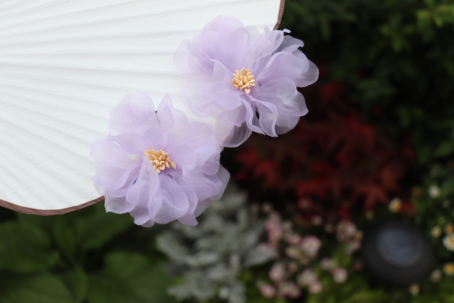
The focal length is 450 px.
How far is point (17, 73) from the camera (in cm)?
32.1
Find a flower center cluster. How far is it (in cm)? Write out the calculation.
Position in the image: (159, 159)
Endpoints: (145, 150), (175, 168)
Size in pixels = sqrt((175 - 145)^2 + (168 - 150)^2) = 35 px
Real size ≈ 2.3 cm
Distance = focal length * real size / size in pixels = 450 * 2.3 / 35 = 29.6 cm
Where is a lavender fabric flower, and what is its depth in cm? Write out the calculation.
Position in the image: (244, 78)
Endpoints: (176, 51), (307, 108)
Size in pixels = sqrt((307 - 176)^2 + (108 - 51)^2) = 143 px
Real size ≈ 9.9 cm
Distance = focal length * real size / size in pixels = 450 * 9.9 / 143 = 31.2 cm
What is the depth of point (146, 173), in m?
0.29
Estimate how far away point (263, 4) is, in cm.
32.6
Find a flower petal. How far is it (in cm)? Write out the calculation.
Position in the image: (131, 113)
Endpoints: (109, 128), (152, 100)
Size in pixels = sqrt((152 - 109)^2 + (128 - 100)^2) = 51 px
Real size ≈ 3.5 cm
Distance = focal length * real size / size in pixels = 450 * 3.5 / 51 = 30.9 cm
